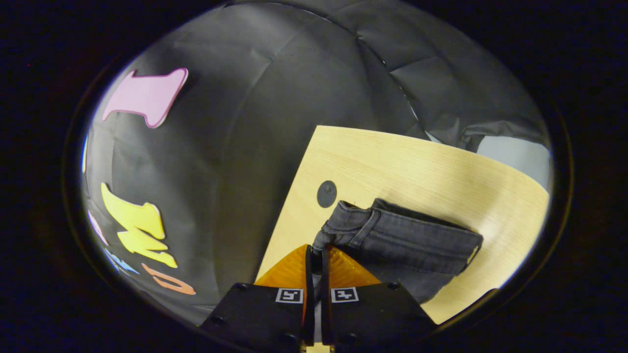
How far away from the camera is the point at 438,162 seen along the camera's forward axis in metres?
0.16

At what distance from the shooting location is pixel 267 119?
1.256ft

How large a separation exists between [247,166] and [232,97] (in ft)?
0.72

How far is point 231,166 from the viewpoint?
0.37m

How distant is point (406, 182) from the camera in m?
0.19

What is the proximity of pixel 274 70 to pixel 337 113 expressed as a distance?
25.5cm

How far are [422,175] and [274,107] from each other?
0.39 meters

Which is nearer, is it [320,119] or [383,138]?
[383,138]

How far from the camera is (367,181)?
0.25m

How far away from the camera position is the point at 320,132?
16.48 inches

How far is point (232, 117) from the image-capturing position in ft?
1.08

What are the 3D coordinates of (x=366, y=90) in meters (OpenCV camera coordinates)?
(0.187, -0.368, 0.465)

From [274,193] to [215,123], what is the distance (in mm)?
294

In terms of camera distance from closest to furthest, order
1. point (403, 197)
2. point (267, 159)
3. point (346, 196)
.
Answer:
point (403, 197) → point (346, 196) → point (267, 159)

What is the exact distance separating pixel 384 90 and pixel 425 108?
0.807 ft

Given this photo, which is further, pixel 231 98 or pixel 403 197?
pixel 231 98

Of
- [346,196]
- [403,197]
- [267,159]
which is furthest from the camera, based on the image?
[267,159]

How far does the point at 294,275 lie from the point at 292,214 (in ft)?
1.16

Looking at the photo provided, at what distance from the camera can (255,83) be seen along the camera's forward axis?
319 mm

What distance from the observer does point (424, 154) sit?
0.579 ft

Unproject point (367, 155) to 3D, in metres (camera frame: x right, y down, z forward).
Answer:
(0.094, -0.050, 0.264)

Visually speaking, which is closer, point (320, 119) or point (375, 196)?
point (375, 196)

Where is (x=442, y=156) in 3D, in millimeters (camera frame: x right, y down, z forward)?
(166, -35, 152)
